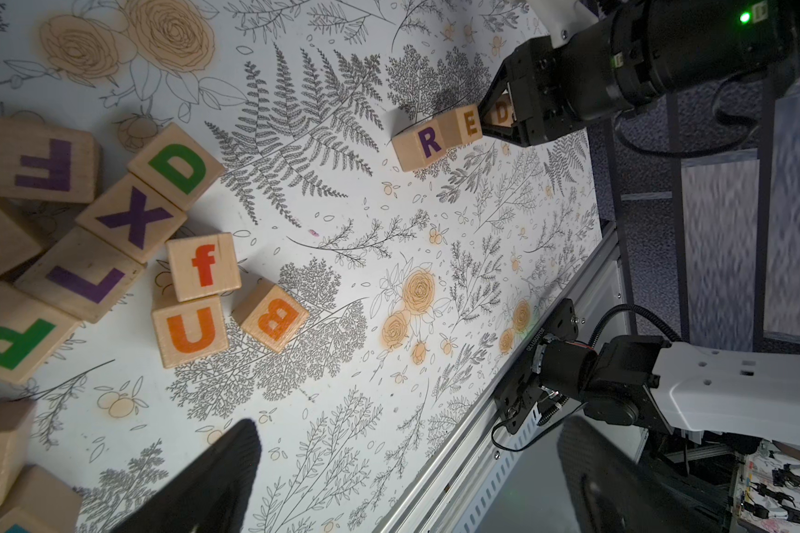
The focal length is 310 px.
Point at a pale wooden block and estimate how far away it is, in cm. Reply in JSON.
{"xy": [172, 163], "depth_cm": 15.1}
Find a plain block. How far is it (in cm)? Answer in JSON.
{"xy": [132, 217], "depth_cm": 14.4}
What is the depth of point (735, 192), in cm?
44.7
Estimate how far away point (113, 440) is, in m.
0.166
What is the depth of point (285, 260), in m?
0.217
